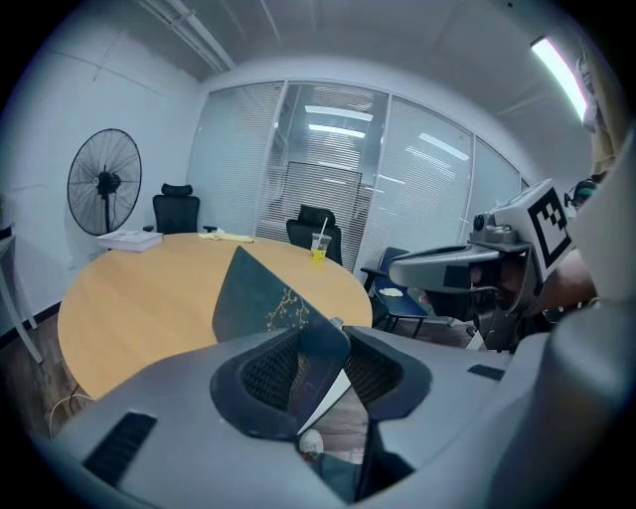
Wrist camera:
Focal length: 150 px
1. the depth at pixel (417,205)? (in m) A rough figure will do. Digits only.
1.3
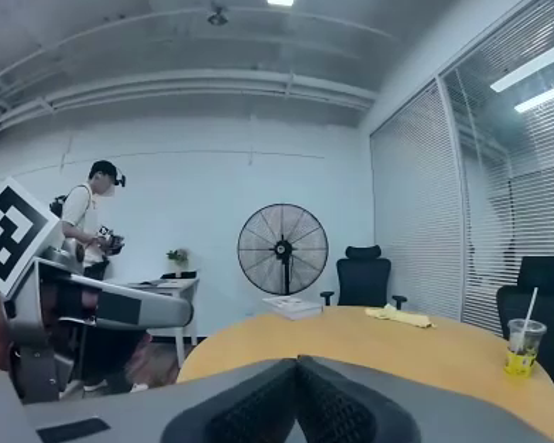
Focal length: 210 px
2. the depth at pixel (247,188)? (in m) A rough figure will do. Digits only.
2.4
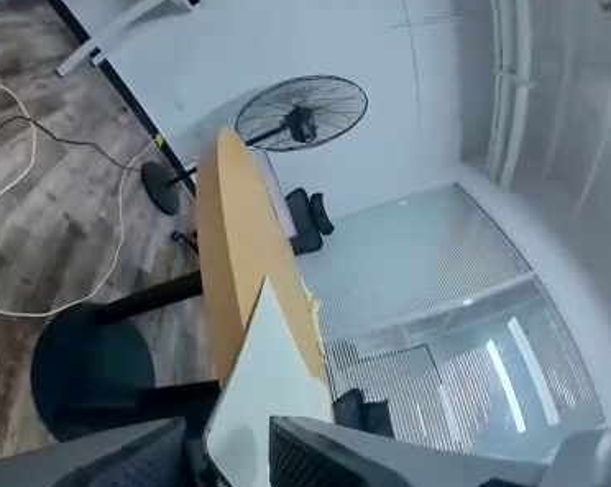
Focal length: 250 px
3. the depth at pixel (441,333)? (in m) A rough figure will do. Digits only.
1.5
